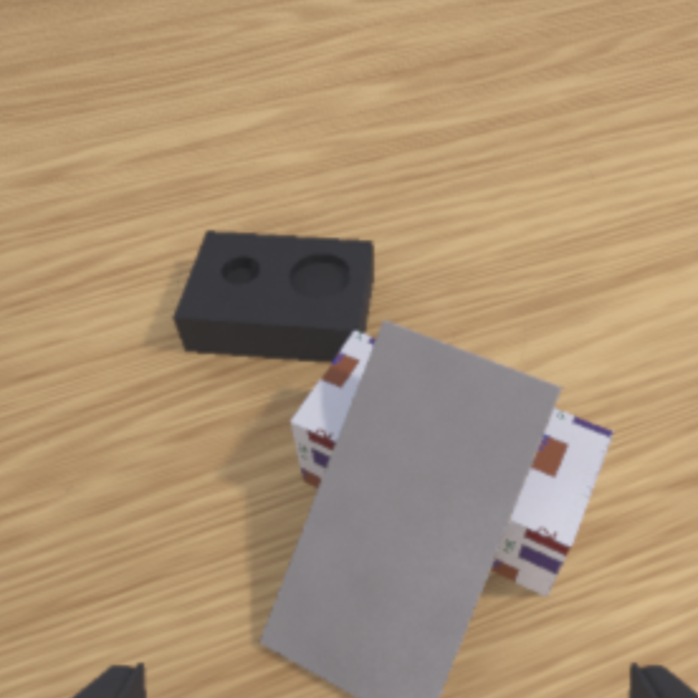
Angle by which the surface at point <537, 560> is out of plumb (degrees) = 0
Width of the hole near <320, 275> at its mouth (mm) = 26
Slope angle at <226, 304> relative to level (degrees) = 0
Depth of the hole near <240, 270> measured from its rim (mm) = 7
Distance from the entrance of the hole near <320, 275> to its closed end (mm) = 5
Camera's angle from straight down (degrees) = 39
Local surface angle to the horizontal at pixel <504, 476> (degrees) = 37
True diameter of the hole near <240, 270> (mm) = 17
